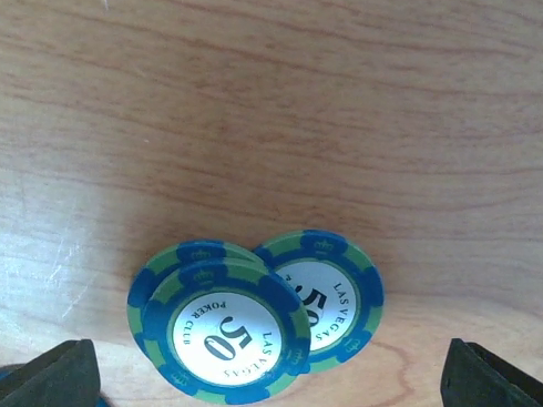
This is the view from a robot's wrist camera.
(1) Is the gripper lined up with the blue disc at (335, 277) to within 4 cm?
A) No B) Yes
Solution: B
